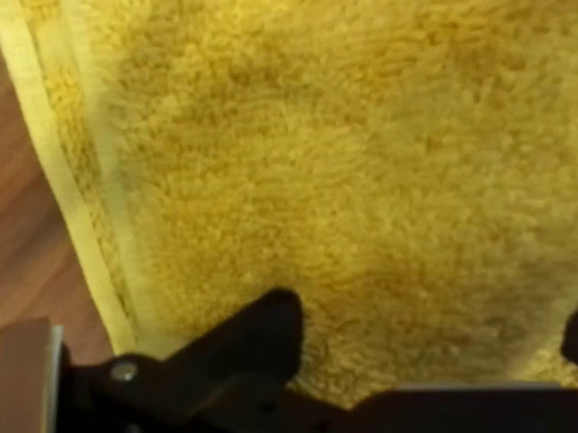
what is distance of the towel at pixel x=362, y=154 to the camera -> 0.128 meters
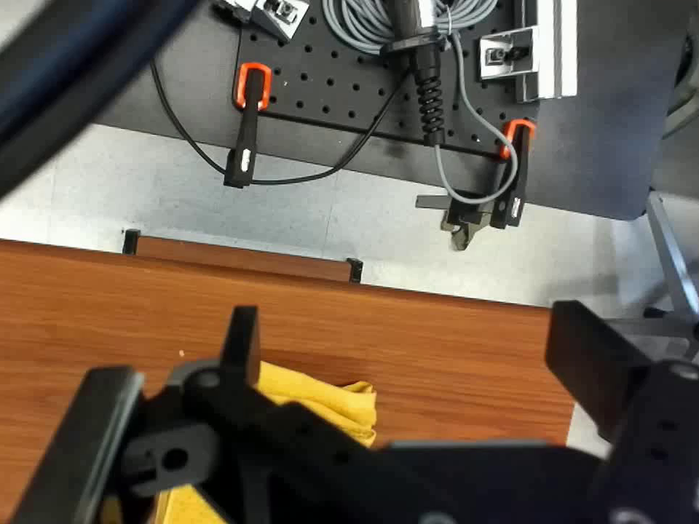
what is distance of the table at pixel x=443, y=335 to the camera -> 0.517 meters
